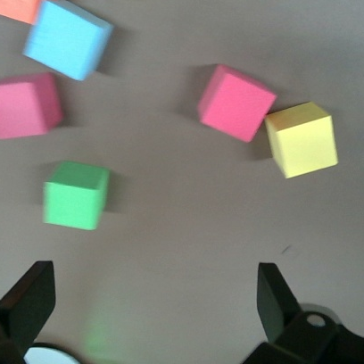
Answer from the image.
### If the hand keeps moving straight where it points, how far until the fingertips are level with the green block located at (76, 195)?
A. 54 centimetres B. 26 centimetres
B

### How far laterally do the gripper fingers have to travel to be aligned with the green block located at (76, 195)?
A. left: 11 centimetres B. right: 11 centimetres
A

